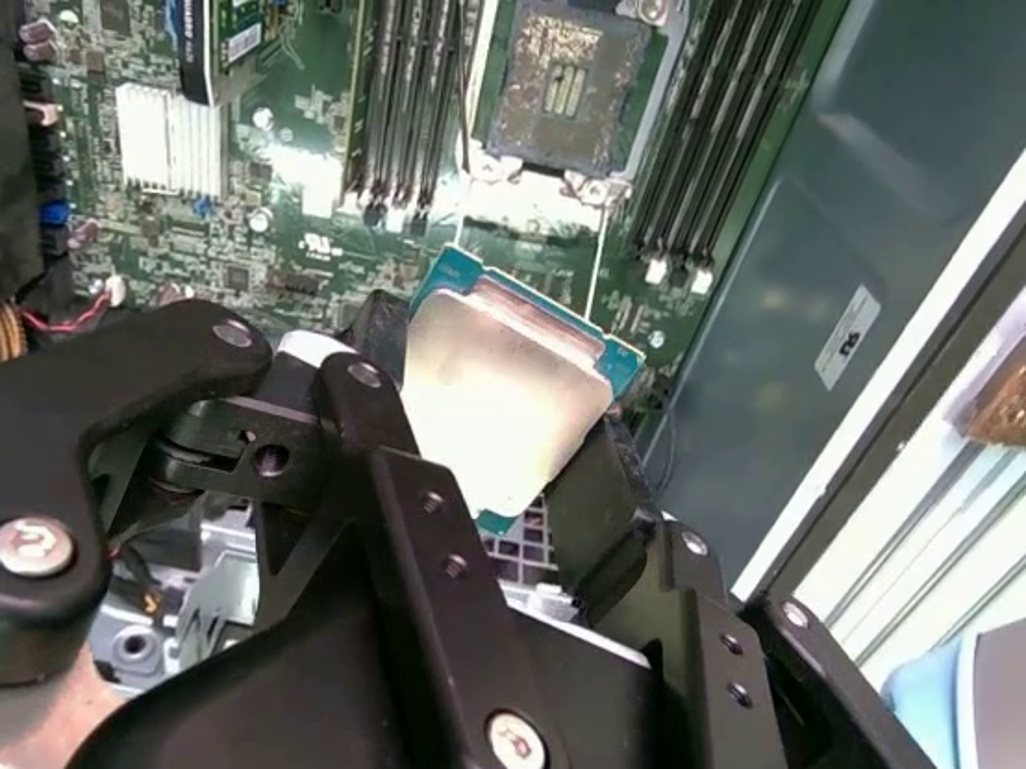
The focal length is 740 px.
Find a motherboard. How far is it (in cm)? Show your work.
Location: (588, 143)
Endpoints: (69, 187), (763, 187)
Apparent size = 763 − 69 = 694 px
Real size ≈ 31.2 cm
Distance = focal length × real size ÷ apparent size = 740 × 31.2 ÷ 694 = 33.3 cm
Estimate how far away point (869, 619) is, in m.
0.49
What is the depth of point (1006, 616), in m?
0.47
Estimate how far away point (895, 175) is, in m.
0.22
